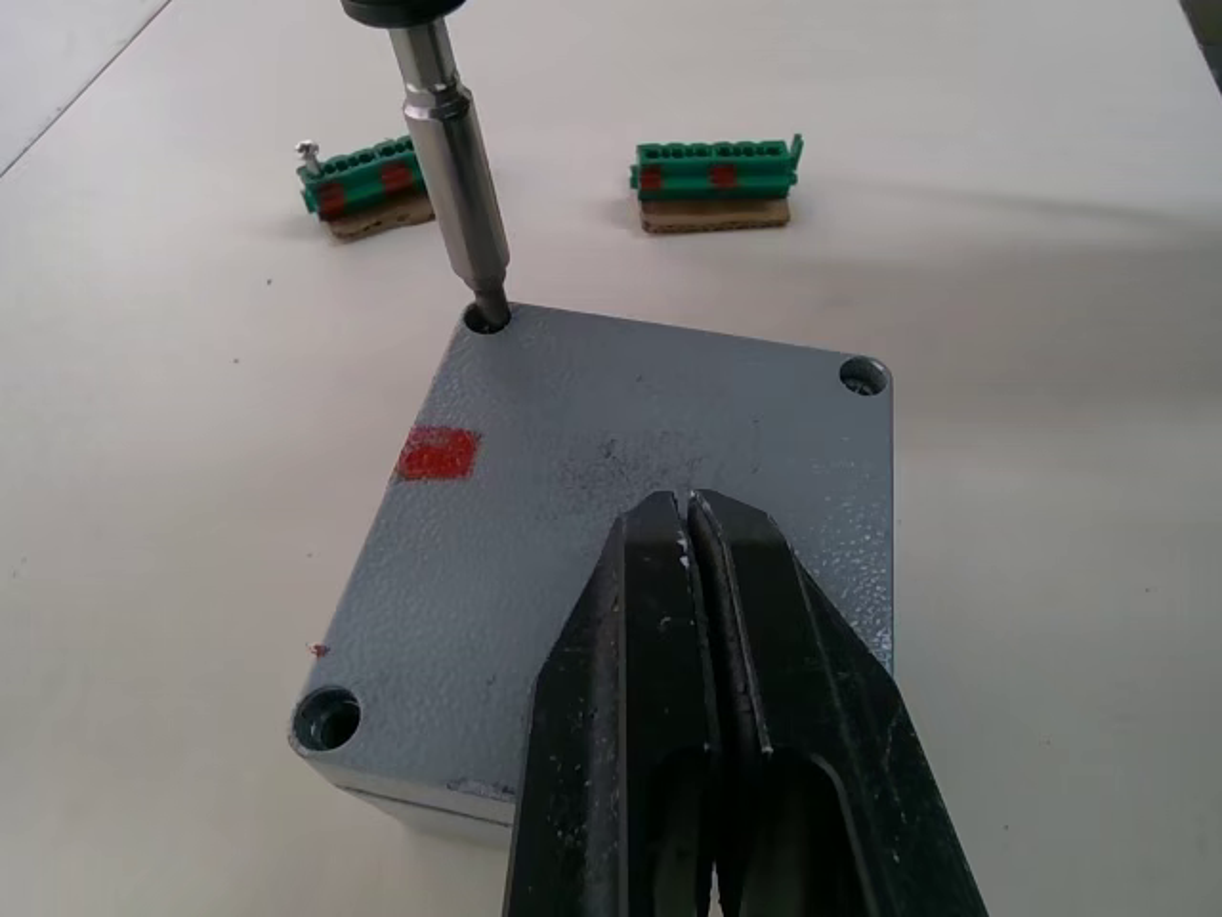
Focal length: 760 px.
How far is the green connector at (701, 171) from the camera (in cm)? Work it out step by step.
Actual size ≈ 4.4 cm
Edges: (630, 176), (796, 165)
Size in the image = sqrt((796 - 630)^2 + (176 - 165)^2) = 166 px
Depth = focal length * actual size / size in the image = 760 * 4.4 / 166 = 20.1 cm
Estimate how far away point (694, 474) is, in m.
0.104
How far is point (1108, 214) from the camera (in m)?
0.211
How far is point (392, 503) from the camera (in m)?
0.101
